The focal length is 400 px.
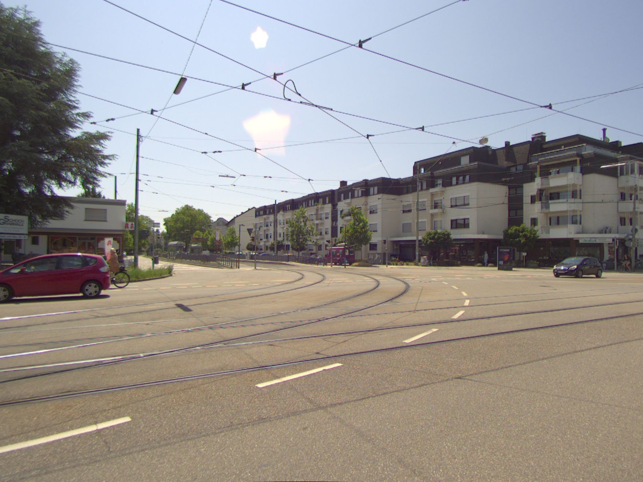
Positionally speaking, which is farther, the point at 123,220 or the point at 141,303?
the point at 123,220

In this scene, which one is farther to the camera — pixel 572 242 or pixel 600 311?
pixel 572 242

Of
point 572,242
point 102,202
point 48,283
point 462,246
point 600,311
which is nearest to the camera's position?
point 600,311

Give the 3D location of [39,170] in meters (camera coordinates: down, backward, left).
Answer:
(-4.71, -26.77, 19.70)

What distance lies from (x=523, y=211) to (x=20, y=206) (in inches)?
2066

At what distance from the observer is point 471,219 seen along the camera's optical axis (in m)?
50.5

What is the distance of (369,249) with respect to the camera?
5559 centimetres

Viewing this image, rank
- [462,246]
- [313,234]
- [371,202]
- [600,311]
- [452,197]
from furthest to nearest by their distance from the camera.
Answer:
[313,234], [371,202], [462,246], [452,197], [600,311]

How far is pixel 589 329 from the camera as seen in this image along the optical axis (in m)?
8.19

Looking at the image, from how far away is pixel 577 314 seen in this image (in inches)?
397

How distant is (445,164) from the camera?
57.8m

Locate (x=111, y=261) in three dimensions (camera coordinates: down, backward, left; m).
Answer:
(0.69, -13.63, 7.42)

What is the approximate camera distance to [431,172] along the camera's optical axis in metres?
56.1

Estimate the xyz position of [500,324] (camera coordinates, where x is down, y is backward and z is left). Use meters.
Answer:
(1.74, -8.73, -3.86)

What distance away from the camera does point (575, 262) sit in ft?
95.4

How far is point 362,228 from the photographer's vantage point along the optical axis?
5070cm

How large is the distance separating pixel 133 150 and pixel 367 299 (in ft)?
93.2

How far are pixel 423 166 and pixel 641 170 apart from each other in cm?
2607

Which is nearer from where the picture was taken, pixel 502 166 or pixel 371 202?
pixel 502 166

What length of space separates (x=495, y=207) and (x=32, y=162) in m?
49.4

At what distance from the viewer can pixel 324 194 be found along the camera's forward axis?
7333 centimetres

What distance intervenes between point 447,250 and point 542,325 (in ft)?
154

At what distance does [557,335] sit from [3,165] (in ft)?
121
